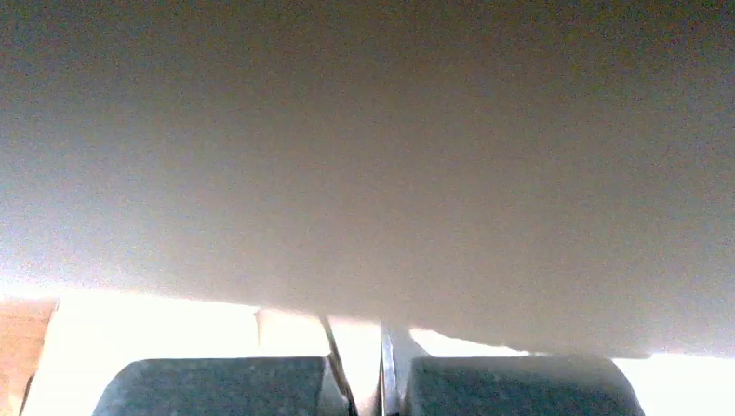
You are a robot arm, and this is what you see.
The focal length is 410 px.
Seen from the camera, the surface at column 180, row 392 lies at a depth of 3.3 cm.
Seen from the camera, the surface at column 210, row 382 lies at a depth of 3.3 cm.
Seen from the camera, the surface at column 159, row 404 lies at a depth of 3.2 cm.
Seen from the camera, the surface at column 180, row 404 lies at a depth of 3.2 cm.
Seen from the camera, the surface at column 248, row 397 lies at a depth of 3.2 cm.
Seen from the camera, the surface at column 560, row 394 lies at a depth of 3.2 cm.
